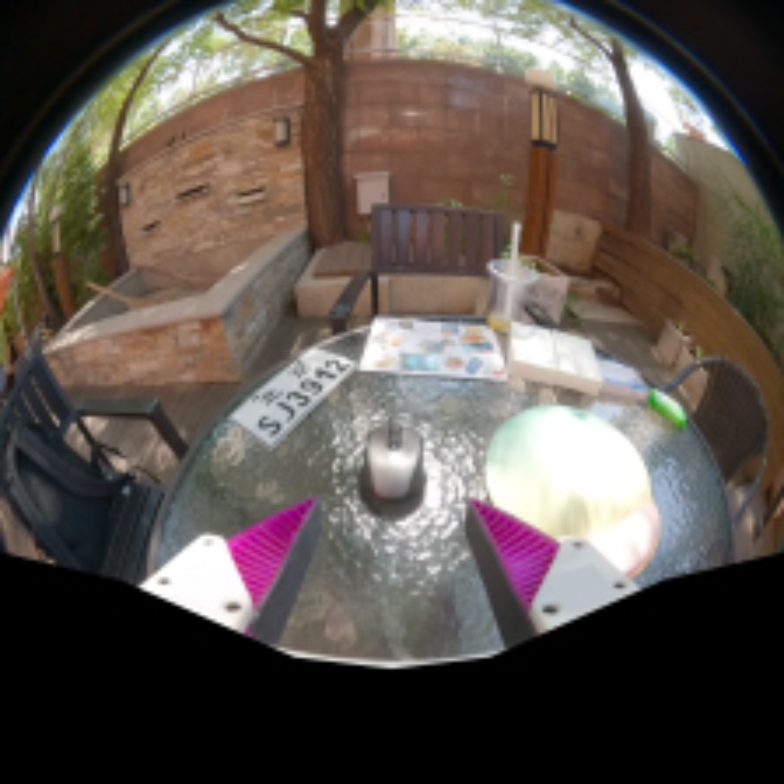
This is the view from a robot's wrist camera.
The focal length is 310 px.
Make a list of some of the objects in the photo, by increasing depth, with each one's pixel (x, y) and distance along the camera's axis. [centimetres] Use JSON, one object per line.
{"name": "silver computer mouse", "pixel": [393, 456], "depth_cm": 27.2}
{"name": "round pale green mat", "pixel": [561, 470], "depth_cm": 28.9}
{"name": "white license plate", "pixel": [285, 400], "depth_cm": 37.7}
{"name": "white box", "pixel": [540, 355], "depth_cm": 41.0}
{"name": "clear plastic cup", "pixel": [509, 281], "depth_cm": 43.3}
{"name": "illustrated paper sheet", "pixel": [393, 344], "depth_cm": 47.1}
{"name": "brown wooden bench", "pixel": [404, 239], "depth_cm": 102.4}
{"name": "white box", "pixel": [372, 187], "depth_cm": 252.3}

